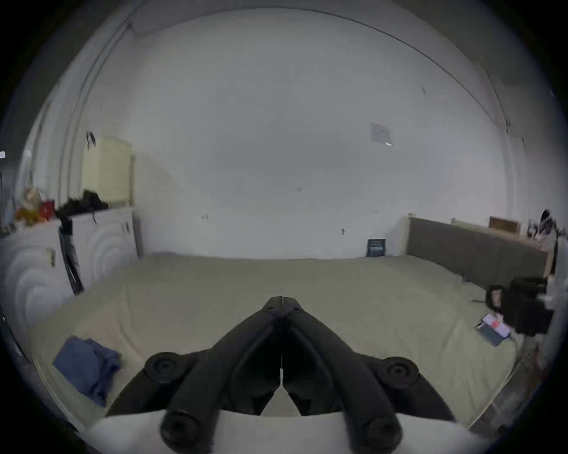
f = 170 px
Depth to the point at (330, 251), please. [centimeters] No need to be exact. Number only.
118
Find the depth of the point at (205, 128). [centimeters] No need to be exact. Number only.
99
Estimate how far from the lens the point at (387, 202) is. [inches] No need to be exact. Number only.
45
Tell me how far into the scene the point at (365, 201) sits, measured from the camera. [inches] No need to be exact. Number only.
45
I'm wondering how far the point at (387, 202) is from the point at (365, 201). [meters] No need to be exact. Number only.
0.21
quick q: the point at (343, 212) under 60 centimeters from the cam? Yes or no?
no
